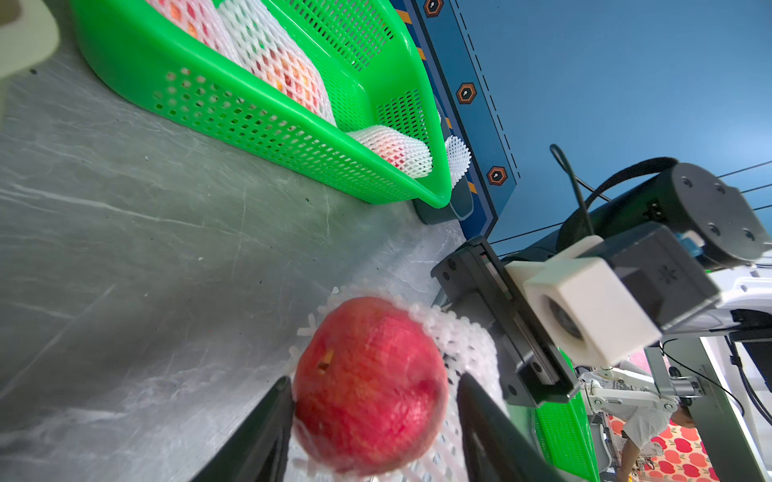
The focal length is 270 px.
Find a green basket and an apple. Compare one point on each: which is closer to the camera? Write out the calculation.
Green basket: at (154, 64), depth ≈ 14.0 cm
Apple: at (371, 377), depth ≈ 8.5 cm
Compare the depths: 8.5 < 14.0
Closer: apple
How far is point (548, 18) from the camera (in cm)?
53.0
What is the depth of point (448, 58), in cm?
63.1
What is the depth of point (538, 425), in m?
0.73
